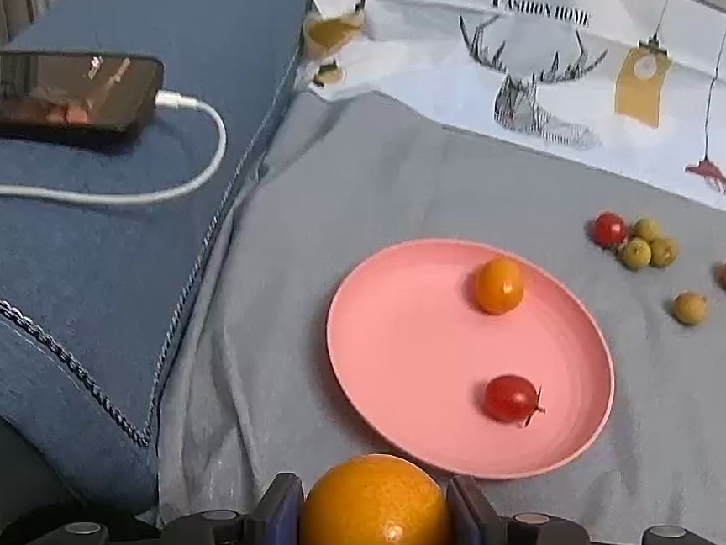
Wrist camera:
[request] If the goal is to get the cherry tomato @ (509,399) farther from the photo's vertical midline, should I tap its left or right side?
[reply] left
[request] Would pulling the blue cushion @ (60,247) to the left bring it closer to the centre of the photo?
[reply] no
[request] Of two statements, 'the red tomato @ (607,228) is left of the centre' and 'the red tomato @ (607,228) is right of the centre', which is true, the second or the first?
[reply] the second
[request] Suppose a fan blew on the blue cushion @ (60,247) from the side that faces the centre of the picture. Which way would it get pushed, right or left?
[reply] left
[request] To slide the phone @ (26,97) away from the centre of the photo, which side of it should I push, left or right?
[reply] right
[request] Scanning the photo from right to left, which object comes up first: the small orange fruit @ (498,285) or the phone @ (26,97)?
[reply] the small orange fruit
